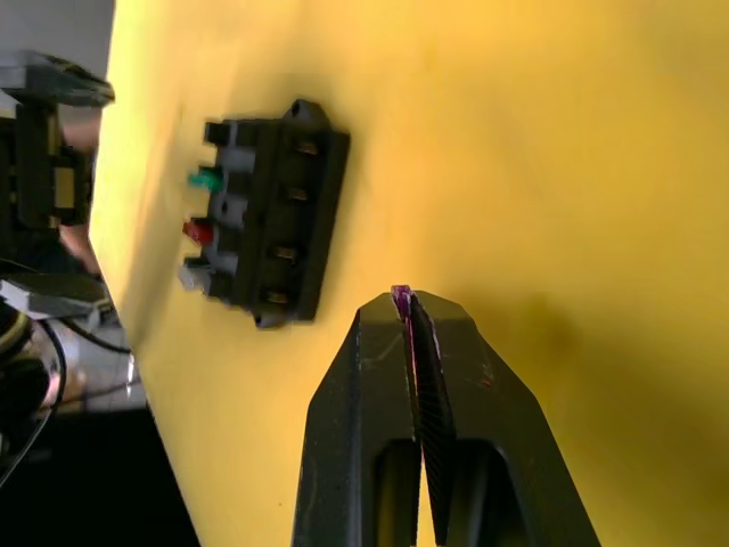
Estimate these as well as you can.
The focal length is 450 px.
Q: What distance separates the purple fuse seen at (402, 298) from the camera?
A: Approximately 0.100 m
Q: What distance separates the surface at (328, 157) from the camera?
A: Approximately 0.141 m
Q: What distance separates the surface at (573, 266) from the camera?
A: Approximately 0.085 m
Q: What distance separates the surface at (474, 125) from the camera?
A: Approximately 0.105 m
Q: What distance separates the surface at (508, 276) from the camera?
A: Approximately 0.095 m
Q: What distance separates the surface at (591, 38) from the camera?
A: Approximately 0.084 m
